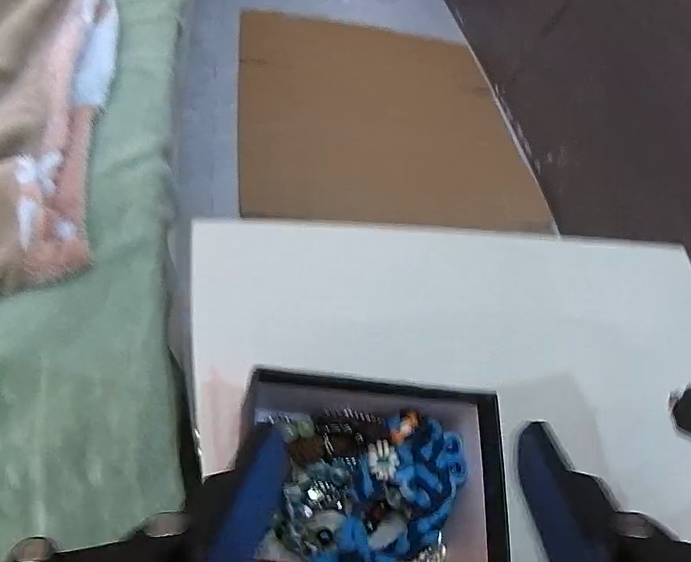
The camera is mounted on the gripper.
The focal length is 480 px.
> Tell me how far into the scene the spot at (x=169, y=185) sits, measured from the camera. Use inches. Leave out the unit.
12.0
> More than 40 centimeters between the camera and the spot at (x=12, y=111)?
Nope
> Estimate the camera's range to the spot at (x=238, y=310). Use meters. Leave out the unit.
0.246
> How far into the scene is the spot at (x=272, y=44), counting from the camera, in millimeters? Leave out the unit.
1072
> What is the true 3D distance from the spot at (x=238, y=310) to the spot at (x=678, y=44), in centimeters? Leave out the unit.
91.7
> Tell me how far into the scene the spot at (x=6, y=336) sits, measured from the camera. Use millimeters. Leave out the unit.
202
